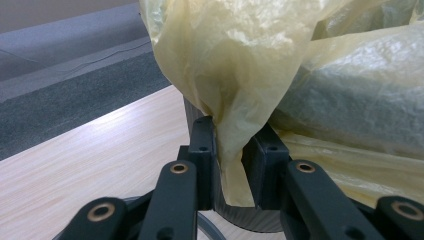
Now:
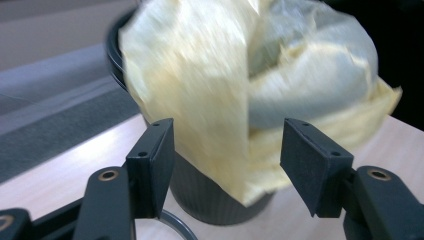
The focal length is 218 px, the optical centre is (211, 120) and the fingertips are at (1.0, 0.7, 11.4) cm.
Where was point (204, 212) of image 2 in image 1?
[239, 216]
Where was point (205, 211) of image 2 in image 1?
[243, 216]
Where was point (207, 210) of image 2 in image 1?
[243, 214]
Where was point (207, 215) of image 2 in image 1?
[241, 219]
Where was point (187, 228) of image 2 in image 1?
[215, 229]
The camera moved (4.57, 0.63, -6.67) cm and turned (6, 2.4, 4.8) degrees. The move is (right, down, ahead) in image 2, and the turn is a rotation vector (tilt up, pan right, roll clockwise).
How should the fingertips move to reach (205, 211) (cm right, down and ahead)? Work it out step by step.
Match in image 1: (243, 216)
Lens distortion: small
With the camera's turn undone = (243, 216) rotated by (-6, -2.4, -4.8) degrees = (244, 241)
Disparity in x = 244 - 205 = 39 px
Pixels from centre = 244 - 211 = 33 px
Depth = (focal length * move right - pixels from centre * move ahead) / disparity = (218 * 4.57 - 33 * (-6.67)) / 39 = (996.26 - (-220.11)) / 39 = 1216.37 / 39 = 31.2 cm
Right of the camera = (x - centre x) * depth / focal length = (205 - 211) * 31.2 / 218 = -0.9 cm
Down from the camera = (y - centre y) * depth / focal length = (211 - 120) * 31.2 / 218 = 13.0 cm
From the fingertips = (right, down, depth) - fingertips = (-0.9, 13.0, 31.2) - (1.0, 0.7, 11.4) = (-1.9, 12.3, 19.8) cm
Would the fingertips close on that exact spot? no
